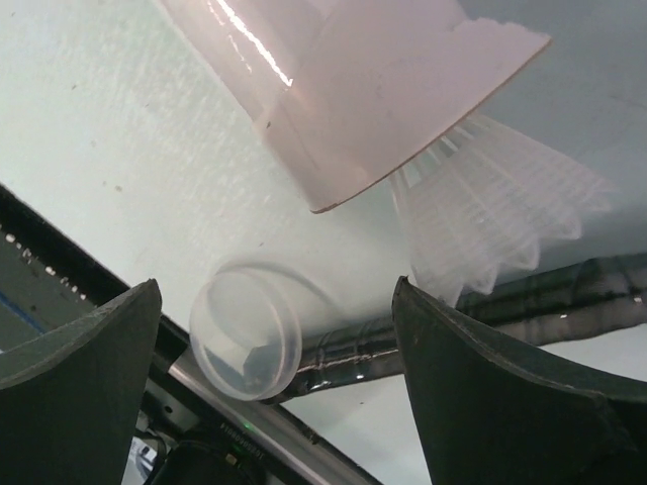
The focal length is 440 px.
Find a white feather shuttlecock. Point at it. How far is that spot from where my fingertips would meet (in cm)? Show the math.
Where the fingertips would meet: at (274, 292), depth ≈ 14.9 cm
White feather shuttlecock: at (494, 212), depth ≈ 16.2 cm
Forward = object depth - fingertip depth = 16.2 - 14.9 = 1.3 cm
Right of the fingertips ≈ 8.2 cm
Down from the fingertips ≈ -2.8 cm
Distance = √(forward² + right² + down²) = √(1.3² + 8.2² + (-2.8)²) = 8.8 cm
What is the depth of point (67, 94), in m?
0.21
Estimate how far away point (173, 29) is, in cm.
17.6
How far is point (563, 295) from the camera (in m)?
0.15
